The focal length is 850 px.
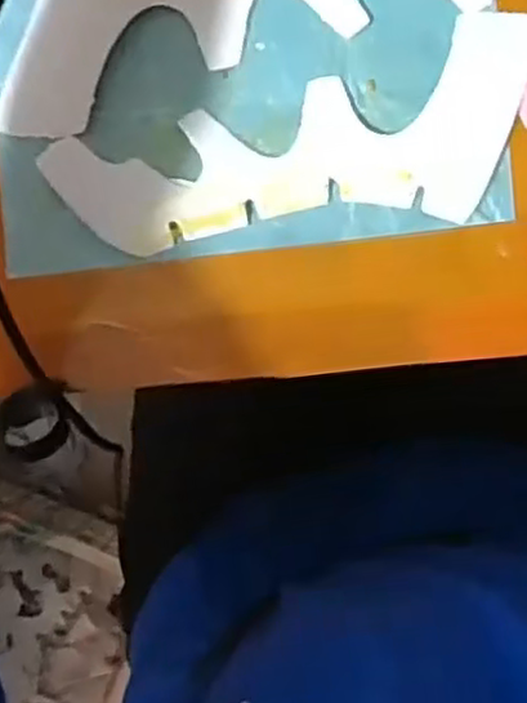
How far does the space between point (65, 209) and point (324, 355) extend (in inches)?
4.99

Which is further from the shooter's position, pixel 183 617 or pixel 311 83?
pixel 183 617

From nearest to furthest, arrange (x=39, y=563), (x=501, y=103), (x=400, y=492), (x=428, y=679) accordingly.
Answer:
(x=428, y=679), (x=501, y=103), (x=400, y=492), (x=39, y=563)

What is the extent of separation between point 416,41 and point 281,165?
0.081 metres

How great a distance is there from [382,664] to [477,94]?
23.5 cm

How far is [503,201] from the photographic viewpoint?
368 mm

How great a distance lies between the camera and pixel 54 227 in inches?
14.33

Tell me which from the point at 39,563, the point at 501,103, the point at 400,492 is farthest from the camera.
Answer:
the point at 39,563

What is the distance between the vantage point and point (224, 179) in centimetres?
36.2

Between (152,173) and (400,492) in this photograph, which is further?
(400,492)

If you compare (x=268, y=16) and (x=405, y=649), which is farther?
(x=268, y=16)

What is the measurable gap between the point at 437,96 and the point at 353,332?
108 millimetres

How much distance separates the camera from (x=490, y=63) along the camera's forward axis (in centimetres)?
36.2

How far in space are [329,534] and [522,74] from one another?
0.898 feet

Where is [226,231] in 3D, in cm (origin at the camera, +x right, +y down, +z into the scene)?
(-1.6, -5.2, 36.4)

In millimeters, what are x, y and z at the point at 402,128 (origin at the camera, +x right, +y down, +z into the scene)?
(60, -96, 363)

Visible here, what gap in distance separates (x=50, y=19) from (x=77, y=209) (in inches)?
3.20

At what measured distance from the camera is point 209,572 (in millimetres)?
516

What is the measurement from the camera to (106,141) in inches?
14.33

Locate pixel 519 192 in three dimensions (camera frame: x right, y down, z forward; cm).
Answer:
(11.3, -7.0, 36.9)

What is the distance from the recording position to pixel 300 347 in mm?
368

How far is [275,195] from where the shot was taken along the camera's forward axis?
36.4cm

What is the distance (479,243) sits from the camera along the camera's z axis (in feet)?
1.204
